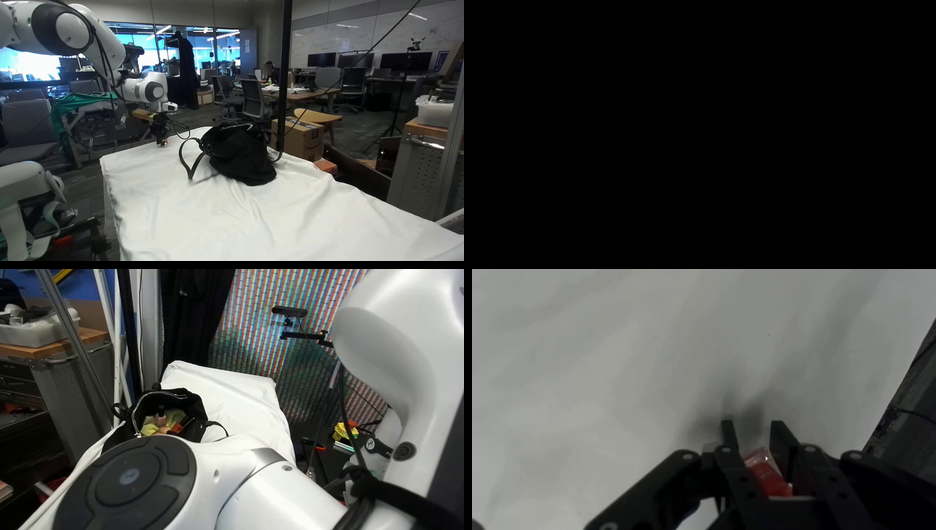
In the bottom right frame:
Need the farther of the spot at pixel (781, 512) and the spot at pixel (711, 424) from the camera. Probably the spot at pixel (711, 424).
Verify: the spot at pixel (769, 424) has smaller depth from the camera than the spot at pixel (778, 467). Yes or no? No
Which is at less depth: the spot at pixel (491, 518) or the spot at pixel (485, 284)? Going with the spot at pixel (485, 284).
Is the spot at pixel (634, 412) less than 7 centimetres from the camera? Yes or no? No
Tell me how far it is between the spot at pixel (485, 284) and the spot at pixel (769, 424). About 19.1 centimetres, straight-line.
